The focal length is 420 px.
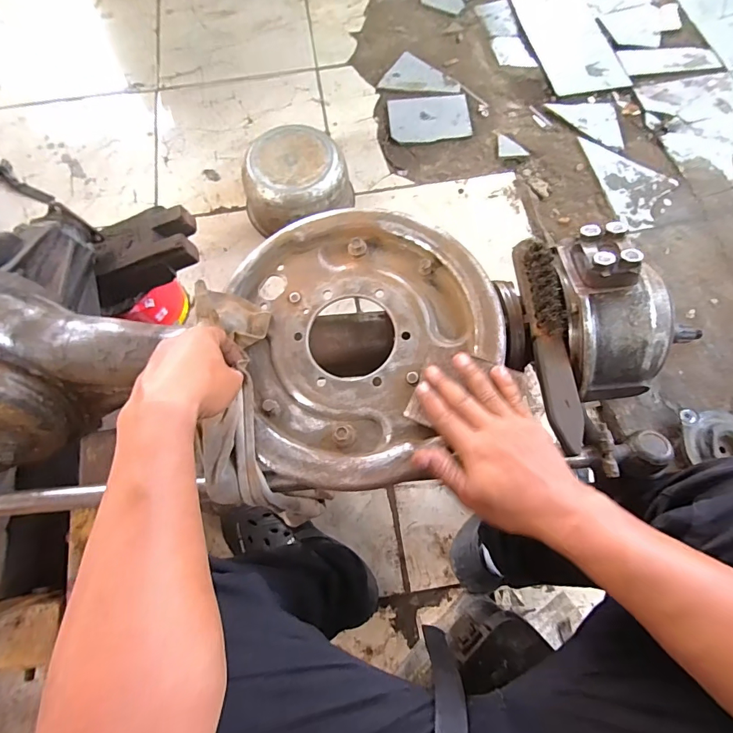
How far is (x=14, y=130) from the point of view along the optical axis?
39.39 inches

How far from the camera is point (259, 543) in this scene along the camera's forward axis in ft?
2.15

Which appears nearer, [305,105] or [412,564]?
[412,564]

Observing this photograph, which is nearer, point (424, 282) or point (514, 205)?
point (424, 282)

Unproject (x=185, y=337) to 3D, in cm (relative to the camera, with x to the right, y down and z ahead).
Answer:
(-15.4, -2.5, 35.7)

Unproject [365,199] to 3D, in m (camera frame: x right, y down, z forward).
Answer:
(-0.003, -0.366, 0.926)

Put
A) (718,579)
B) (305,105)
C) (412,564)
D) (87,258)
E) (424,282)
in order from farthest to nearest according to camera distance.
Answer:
1. (305,105)
2. (412,564)
3. (87,258)
4. (424,282)
5. (718,579)

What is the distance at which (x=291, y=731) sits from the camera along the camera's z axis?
0.908 ft

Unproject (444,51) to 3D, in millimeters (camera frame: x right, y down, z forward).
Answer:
(197, -799, 1069)

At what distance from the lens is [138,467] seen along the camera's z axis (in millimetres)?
269

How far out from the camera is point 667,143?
961 mm

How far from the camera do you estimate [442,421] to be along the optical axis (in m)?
0.38

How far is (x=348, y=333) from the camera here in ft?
1.55

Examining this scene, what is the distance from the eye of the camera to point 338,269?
0.47 metres

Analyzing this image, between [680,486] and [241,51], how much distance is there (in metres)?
1.29

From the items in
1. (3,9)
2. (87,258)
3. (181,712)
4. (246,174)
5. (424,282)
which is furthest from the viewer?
(3,9)

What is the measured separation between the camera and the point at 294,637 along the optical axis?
0.33 m

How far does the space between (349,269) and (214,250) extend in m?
0.54

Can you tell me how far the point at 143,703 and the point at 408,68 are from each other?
124.9 centimetres

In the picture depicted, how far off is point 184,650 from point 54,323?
1.242ft

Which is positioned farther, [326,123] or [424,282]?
[326,123]

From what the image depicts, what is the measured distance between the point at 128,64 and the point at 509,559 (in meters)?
1.41

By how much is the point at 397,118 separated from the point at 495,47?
36.5 centimetres
